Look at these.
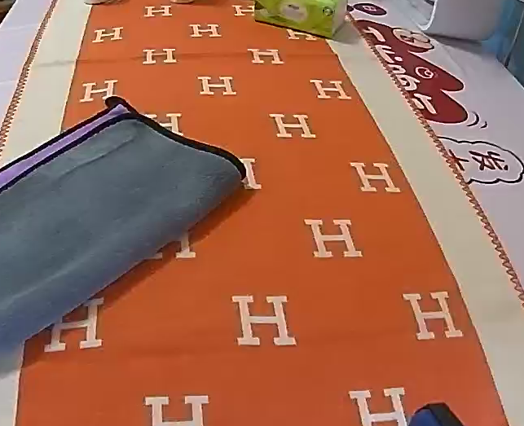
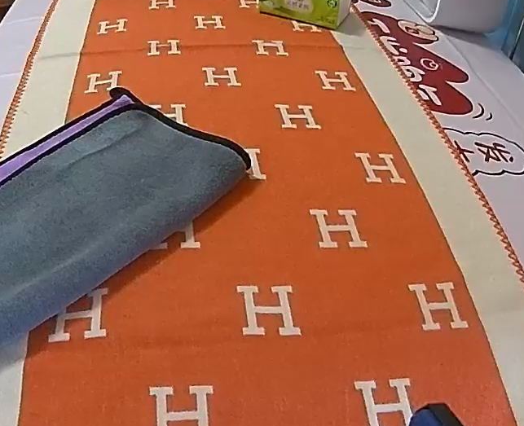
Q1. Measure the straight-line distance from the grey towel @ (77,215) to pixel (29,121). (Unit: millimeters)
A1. 193 mm

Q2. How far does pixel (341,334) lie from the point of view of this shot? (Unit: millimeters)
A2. 382 mm

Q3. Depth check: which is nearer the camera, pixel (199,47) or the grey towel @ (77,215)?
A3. The grey towel @ (77,215)

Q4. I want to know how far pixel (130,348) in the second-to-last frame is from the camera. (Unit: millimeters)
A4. 361 mm

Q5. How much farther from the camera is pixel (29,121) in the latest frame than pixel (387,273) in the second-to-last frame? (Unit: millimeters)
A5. 105 mm

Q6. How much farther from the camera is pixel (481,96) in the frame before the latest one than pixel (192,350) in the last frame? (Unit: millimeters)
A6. 345 mm

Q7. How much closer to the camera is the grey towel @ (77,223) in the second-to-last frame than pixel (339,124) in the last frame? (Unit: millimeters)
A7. 146 mm

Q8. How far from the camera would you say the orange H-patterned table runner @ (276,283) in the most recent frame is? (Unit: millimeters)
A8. 410 mm

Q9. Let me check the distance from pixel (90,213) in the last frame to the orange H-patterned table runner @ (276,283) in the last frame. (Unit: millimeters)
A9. 177 mm

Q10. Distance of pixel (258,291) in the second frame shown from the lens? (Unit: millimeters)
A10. 403 mm

